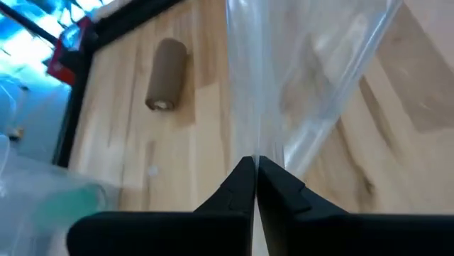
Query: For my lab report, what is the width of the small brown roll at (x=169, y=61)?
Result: 4.5 cm.
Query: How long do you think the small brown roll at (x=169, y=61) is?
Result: 11.0 cm.
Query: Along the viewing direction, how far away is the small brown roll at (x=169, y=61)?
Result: 33.2 cm.
